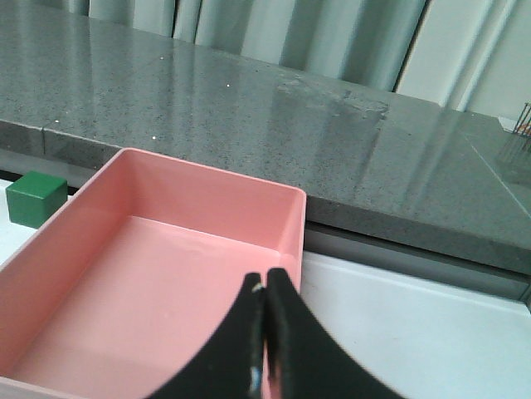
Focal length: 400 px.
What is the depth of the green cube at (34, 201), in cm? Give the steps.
Actual span ~ 6.6 cm
Edges: (28, 225), (41, 174)
Span in the image = sqrt((41 - 28)**2 + (225 - 174)**2) = 53 px
Distance from the camera = focal length * actual span / span in the image = 400 * 6.6 / 53 = 49.8 cm
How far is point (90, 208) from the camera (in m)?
0.448
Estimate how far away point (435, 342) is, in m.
0.488
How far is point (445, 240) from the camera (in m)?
0.542
